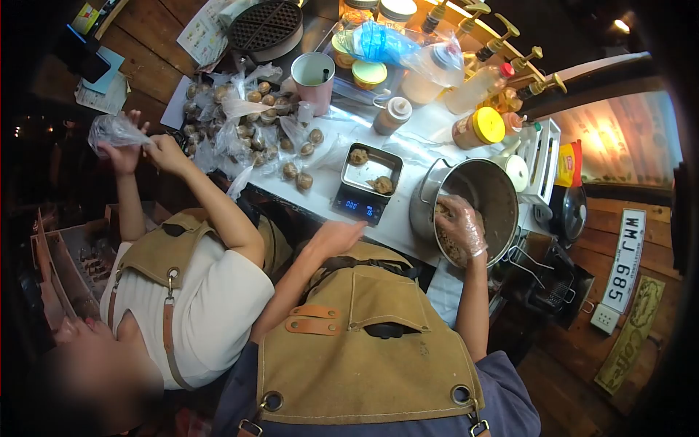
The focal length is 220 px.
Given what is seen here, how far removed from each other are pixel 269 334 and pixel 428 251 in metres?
0.515

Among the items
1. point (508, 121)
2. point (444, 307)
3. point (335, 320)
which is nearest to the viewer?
point (335, 320)

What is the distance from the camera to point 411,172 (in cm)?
60.2

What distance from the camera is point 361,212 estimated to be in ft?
1.908

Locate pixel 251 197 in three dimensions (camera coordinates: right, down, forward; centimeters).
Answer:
(-63.1, -13.6, 135.0)

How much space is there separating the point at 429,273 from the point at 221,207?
576mm

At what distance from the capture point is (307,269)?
451 mm

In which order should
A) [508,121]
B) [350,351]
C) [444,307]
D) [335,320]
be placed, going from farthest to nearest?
1. [444,307]
2. [508,121]
3. [335,320]
4. [350,351]

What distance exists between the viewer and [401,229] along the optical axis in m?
0.623

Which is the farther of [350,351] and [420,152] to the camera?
[420,152]

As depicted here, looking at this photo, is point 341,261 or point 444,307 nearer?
point 341,261

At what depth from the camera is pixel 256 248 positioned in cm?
39.1

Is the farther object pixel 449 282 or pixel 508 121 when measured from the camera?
pixel 449 282

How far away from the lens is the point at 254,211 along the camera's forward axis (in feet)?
1.823

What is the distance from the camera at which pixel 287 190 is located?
0.577 metres

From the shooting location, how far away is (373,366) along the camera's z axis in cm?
19.7

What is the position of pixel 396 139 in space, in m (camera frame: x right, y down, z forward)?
(0.134, -0.224, 0.592)

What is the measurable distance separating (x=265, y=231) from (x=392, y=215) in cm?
35.9

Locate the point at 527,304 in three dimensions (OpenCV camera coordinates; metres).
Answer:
(0.481, 0.232, 0.423)

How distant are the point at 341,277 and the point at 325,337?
0.395ft

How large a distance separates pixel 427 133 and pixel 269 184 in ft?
1.546

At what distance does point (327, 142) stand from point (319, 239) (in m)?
0.257

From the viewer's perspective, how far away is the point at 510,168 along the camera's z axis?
46.9 cm
